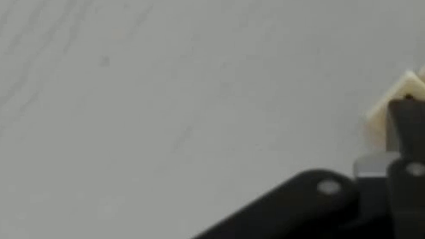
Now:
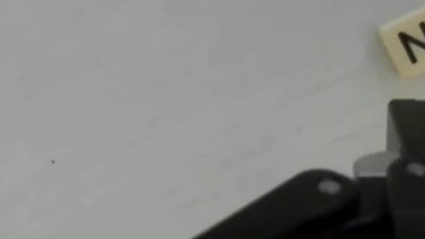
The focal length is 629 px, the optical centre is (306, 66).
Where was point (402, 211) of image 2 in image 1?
on the gripper
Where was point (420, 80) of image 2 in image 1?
out of view
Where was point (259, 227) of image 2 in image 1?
on the gripper
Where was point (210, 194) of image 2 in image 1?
out of view
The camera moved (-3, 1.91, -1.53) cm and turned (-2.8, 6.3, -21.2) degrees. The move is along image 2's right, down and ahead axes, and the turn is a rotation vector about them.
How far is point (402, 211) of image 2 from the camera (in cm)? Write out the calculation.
In image 1: it moves with the camera, so can't triangulate
Depth ≈ 10.7 cm
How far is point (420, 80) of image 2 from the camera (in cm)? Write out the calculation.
In image 1: out of view, so can't triangulate
Depth ≈ 20.4 cm
